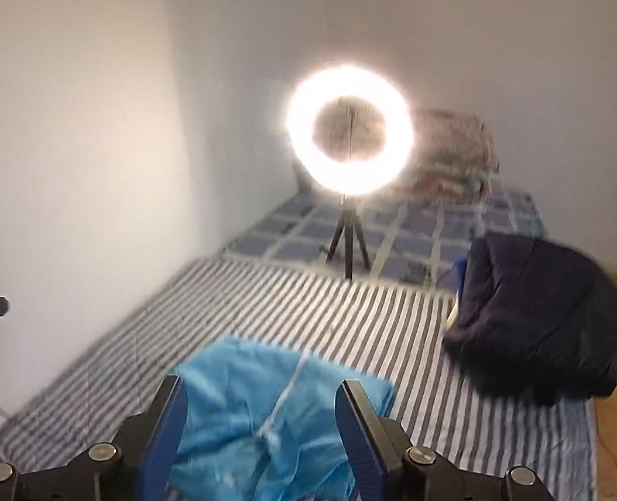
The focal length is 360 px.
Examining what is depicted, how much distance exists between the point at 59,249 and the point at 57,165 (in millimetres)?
167

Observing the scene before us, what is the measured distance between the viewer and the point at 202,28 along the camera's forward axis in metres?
0.83

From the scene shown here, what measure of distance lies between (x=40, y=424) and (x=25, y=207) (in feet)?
1.31

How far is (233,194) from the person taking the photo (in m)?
1.10

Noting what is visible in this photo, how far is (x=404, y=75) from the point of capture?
1505mm

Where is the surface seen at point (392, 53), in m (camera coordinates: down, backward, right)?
(-0.925, -1.479, 0.419)

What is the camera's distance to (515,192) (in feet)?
4.67

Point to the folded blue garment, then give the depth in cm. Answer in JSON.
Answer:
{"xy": [278, 439], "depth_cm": 42.4}

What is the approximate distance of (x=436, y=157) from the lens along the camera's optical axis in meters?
1.18

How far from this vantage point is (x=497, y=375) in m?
0.49

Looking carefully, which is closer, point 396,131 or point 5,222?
point 5,222

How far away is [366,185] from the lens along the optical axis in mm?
783

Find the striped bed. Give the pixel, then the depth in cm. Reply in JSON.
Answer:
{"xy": [430, 339], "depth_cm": 62.3}

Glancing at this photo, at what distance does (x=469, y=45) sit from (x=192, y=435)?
1742mm

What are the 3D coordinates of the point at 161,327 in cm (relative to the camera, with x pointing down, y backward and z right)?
(16.0, -69.7, -30.6)

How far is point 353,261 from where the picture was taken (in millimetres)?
920

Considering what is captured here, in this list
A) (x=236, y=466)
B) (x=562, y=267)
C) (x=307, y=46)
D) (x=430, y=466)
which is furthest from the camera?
(x=307, y=46)

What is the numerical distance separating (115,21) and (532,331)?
96.0 centimetres

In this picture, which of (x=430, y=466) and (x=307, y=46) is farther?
(x=307, y=46)
